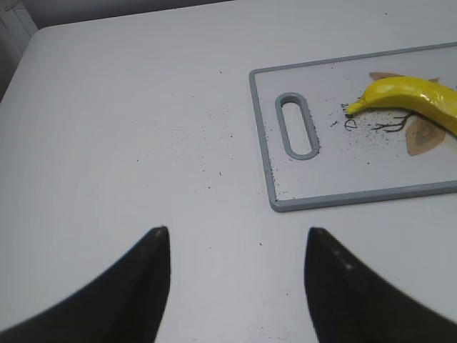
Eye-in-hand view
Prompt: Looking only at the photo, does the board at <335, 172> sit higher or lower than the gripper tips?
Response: higher

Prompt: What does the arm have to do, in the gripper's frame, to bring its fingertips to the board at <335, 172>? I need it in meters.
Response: 0.11 m right, then 0.07 m down, then 0.26 m forward

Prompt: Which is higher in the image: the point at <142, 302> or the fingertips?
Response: the fingertips

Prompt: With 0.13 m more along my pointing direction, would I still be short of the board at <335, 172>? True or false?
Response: true

